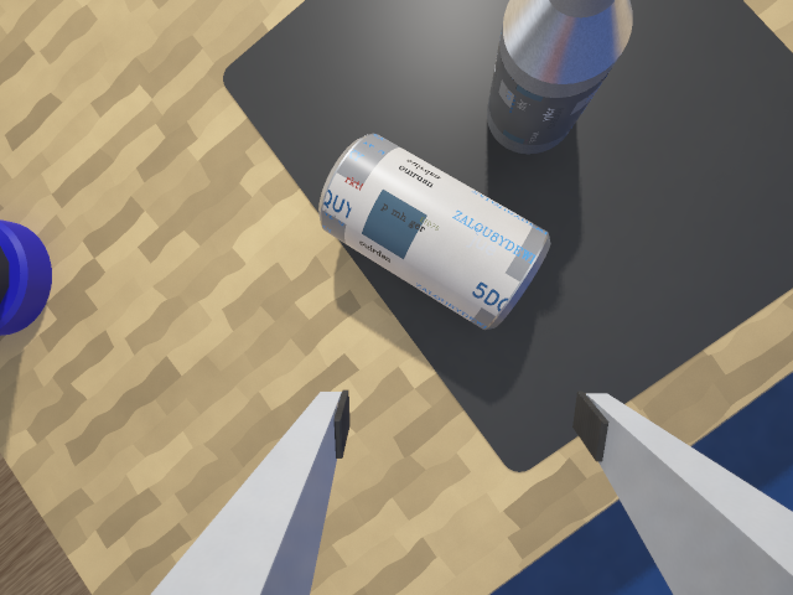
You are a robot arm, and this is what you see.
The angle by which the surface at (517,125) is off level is 90 deg.
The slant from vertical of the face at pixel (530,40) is 33 deg.
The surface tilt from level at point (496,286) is 20 deg.
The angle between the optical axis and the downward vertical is 8 deg.
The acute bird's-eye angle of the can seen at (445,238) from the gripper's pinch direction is 32 deg.
